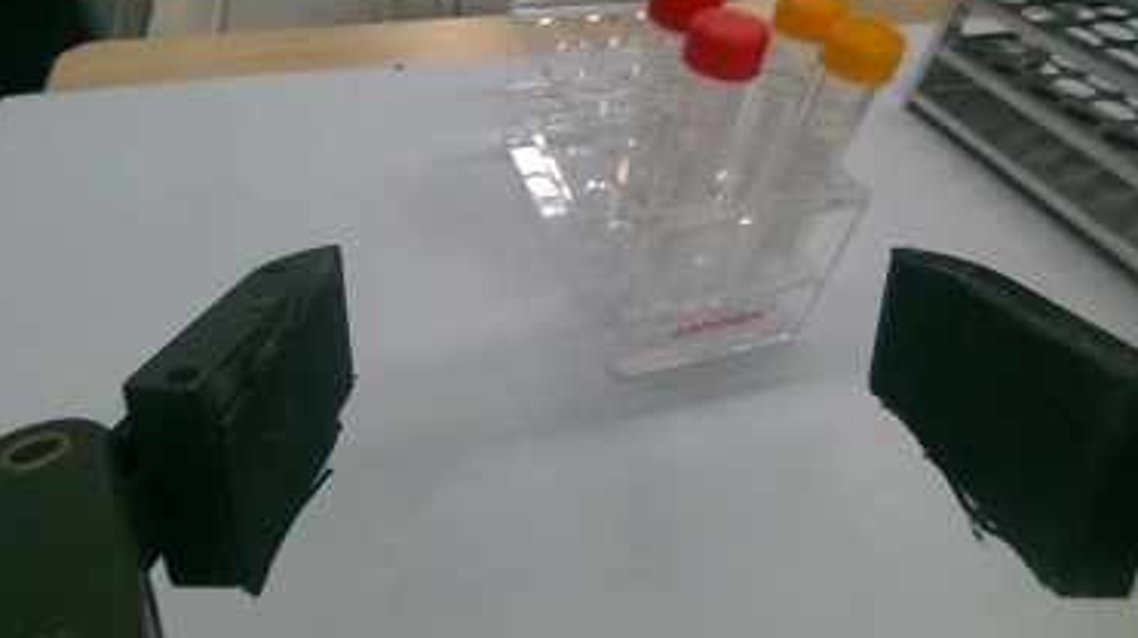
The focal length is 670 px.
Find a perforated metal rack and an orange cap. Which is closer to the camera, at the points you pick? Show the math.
Perforated metal rack: at (1056, 78), depth ~ 32.7 cm
Orange cap: at (866, 41), depth ~ 18.1 cm
Comparison: 18.1 < 32.7
Closer: orange cap
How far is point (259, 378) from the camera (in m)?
0.069
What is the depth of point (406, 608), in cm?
18.1
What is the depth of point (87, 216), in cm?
28.2
